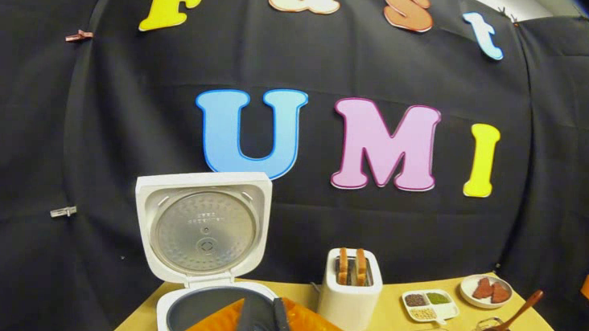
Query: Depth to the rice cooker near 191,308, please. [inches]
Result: I'd say 14.5 in.
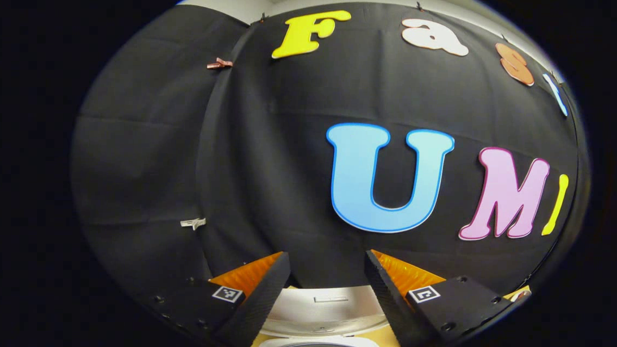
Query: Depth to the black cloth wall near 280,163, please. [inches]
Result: I'd say 20.0 in.
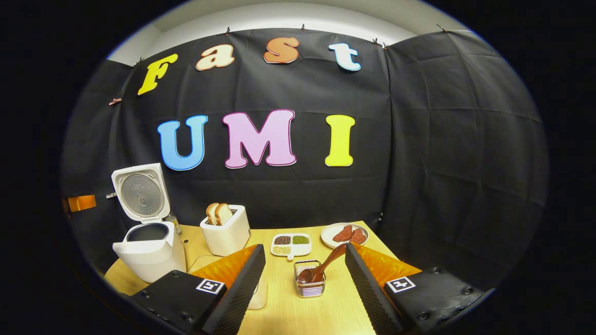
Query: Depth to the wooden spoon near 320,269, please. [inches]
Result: I'd say 12.7 in.
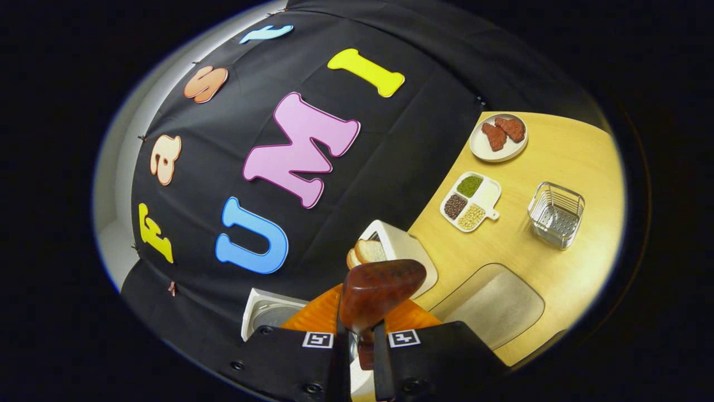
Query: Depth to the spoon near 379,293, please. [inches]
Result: I'd say 2.7 in.
